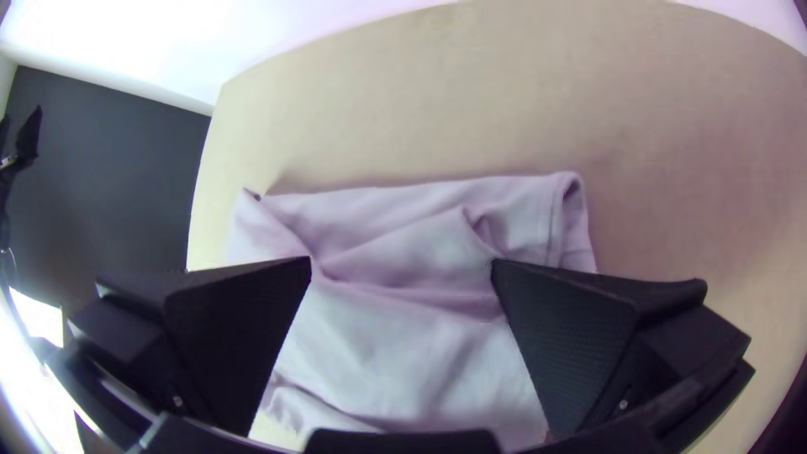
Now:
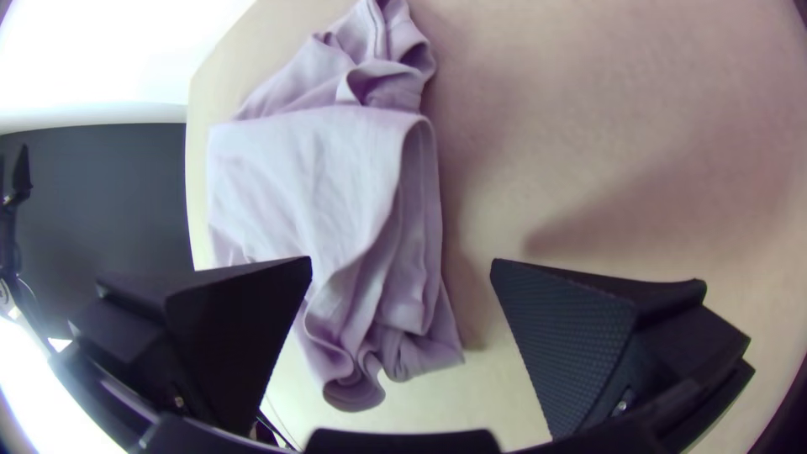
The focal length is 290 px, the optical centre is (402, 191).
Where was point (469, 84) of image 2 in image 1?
hidden
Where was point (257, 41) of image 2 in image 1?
[320, 100]
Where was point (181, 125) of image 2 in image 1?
[201, 116]
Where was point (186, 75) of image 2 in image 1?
[218, 79]
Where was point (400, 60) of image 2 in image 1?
hidden
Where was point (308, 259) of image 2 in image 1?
on the gripper
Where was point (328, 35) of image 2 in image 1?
[478, 220]
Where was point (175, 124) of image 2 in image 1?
[195, 114]
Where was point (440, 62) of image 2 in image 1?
hidden
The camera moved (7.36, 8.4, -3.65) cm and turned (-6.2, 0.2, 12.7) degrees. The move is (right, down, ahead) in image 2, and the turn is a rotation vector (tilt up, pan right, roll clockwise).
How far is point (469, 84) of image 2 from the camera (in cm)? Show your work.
In image 1: hidden, so can't triangulate
Depth: about 12.6 cm
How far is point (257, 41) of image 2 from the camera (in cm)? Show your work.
In image 1: (320, 100)
Lens distortion: too large to triangulate
Depth: about 27.1 cm
